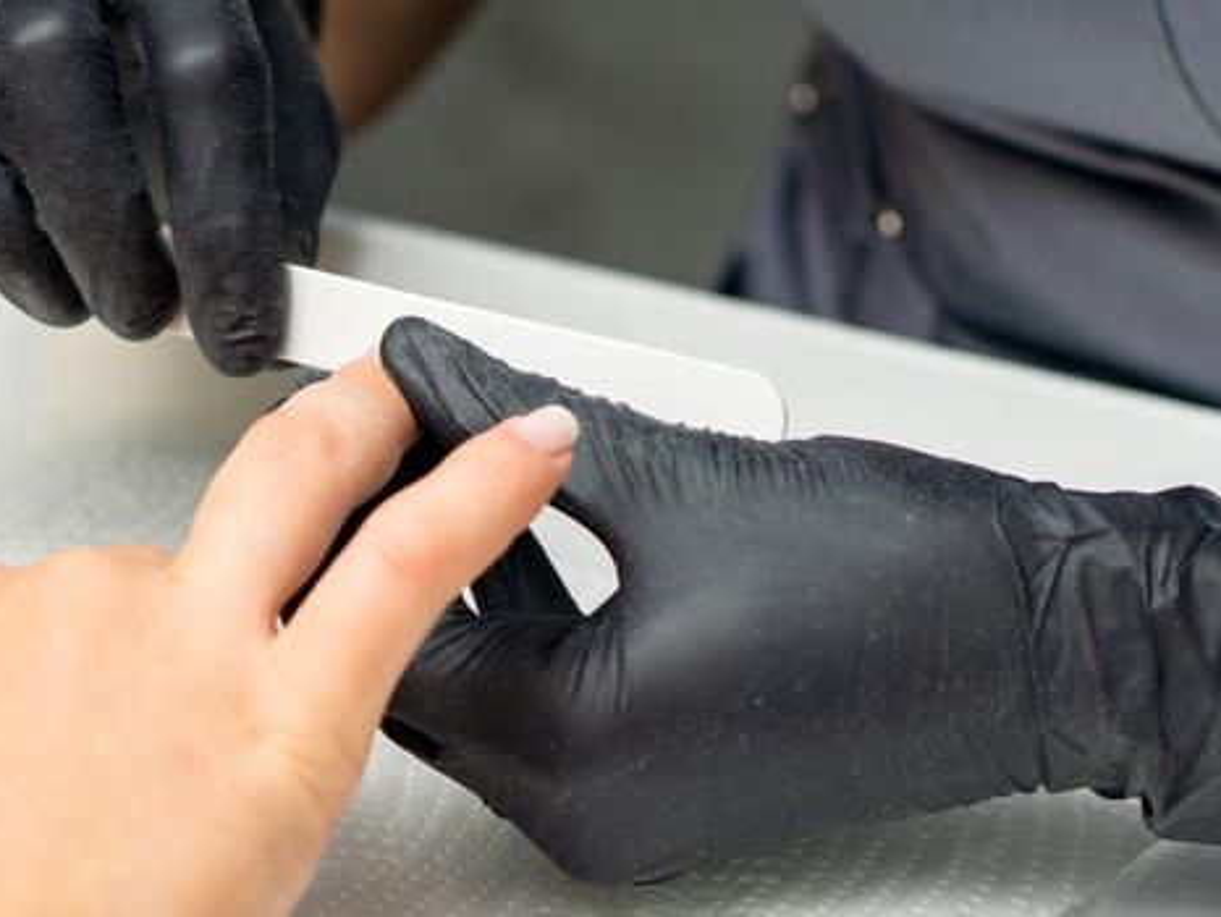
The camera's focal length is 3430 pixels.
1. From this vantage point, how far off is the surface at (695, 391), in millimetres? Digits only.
678
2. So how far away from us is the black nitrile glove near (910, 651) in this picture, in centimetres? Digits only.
63
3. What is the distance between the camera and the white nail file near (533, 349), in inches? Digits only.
27
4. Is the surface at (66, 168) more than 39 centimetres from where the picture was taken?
Yes
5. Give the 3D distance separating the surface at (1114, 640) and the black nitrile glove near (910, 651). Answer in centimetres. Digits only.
4
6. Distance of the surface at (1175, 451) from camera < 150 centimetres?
Yes
